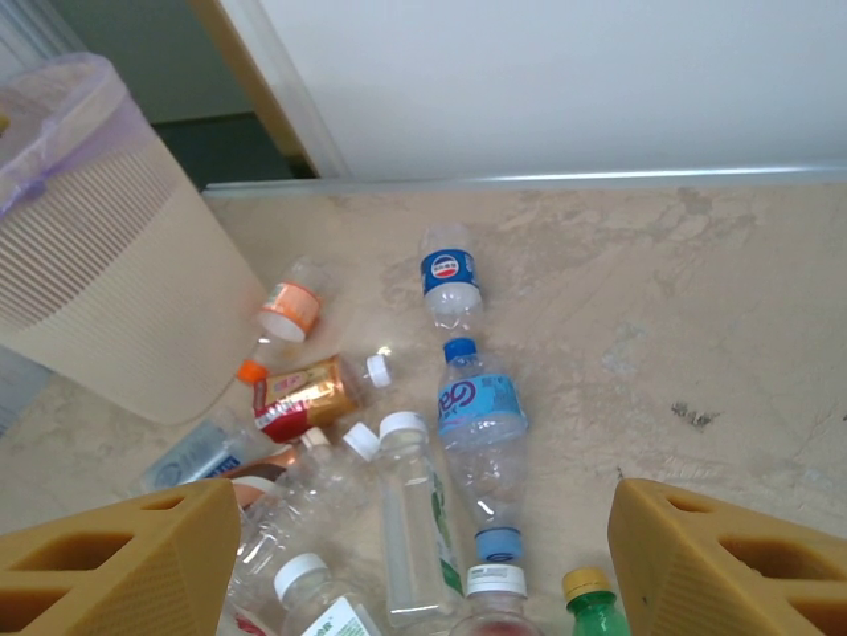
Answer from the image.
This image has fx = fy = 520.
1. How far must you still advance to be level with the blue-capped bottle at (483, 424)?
Roughly 25.8 centimeters.
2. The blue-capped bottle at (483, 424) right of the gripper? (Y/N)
Y.
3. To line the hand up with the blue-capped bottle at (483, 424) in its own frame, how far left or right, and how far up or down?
4.6 centimeters right, 18.8 centimeters down.
